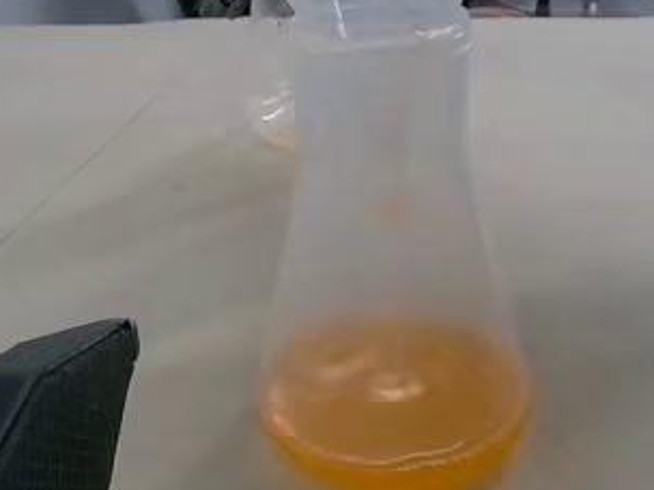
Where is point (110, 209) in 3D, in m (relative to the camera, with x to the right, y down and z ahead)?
(-0.118, -0.019, 0.471)

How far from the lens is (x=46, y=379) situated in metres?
0.076

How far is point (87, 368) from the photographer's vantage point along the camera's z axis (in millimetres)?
85

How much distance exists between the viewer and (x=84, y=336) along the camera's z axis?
91mm

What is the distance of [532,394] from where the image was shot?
0.286 m

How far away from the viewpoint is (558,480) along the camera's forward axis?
0.252 meters

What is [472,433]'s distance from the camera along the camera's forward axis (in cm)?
26.1

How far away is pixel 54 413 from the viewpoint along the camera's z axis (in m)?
0.075

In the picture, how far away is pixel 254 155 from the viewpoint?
20.21 inches

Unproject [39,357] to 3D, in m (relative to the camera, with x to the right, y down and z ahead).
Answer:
(-0.027, 0.011, 0.081)

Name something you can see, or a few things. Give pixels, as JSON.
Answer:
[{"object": "orange liquid", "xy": [394, 411]}]

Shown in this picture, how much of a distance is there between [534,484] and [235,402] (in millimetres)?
106
